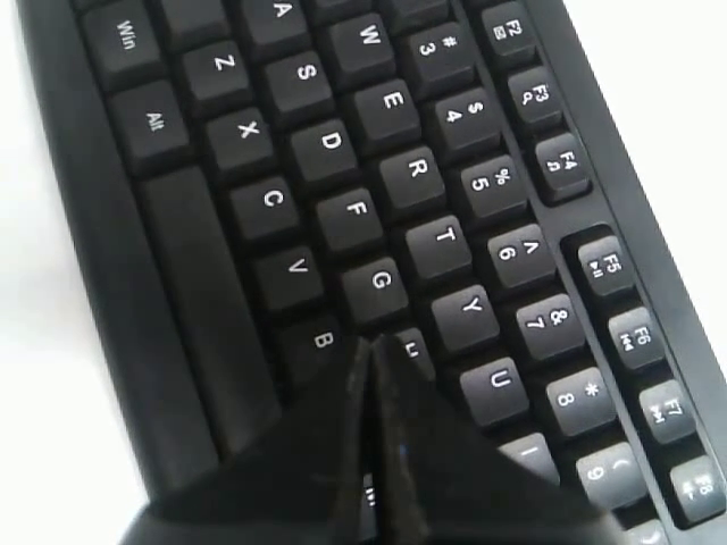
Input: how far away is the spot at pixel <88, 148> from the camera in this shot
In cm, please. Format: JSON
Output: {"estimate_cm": 14.3}
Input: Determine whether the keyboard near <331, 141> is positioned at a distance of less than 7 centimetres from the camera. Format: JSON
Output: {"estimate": false}
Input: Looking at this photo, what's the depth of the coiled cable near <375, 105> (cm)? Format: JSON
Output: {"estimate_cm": null}
